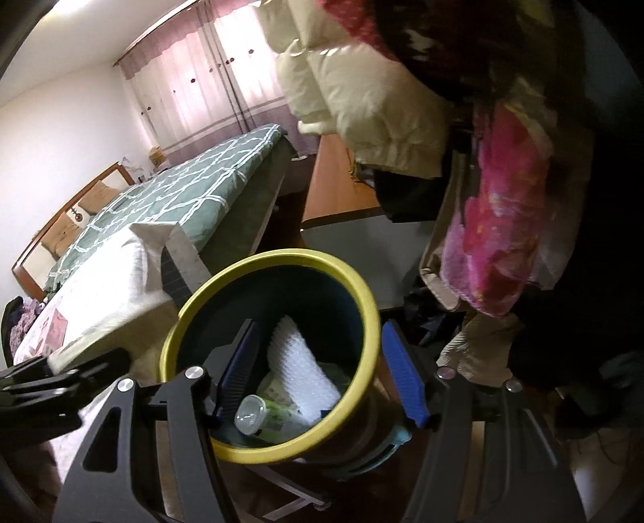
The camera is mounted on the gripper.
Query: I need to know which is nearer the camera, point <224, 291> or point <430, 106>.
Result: Between point <430, 106> and point <224, 291>, the nearer to the camera turns out to be point <430, 106>.
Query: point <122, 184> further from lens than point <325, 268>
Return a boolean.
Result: true
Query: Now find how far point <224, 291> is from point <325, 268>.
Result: The direct distance between point <325, 268> and point <224, 291> works out to 5.5 inches.
